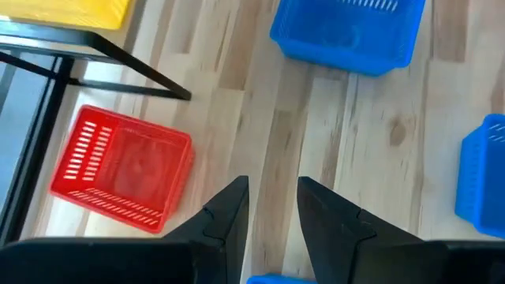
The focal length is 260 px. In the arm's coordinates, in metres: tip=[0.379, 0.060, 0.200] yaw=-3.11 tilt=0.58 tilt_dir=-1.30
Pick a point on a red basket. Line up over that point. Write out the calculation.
Red basket: at (122, 170)
Going straight down, the gripper lands at: (290, 195)
Gap right in the picture ≈ -0.226 m
Gap up in the picture ≈ 0.034 m
Picture right, in the arm's axes = (cos(yaw), sin(yaw)) = (cos(-3.11), sin(-3.11)) = (-1.000, -0.032)
Picture up, in the arm's axes = (-sin(yaw), cos(yaw)) = (0.032, -1.000)
Move = gap right · picture right + gap up · picture up = -0.226 · (-1.000, -0.032) + 0.034 · (0.032, -1.000) = (0.227, -0.027) m
Goal = tip + move = (0.379, 0.060) + (0.227, -0.027) = (0.606, 0.033) m
Distance to move = √(0.227² + (-0.027)²) = 0.229 m
Lined up already (within 0.02 m)? 0.229 ≥ 0.02, so no
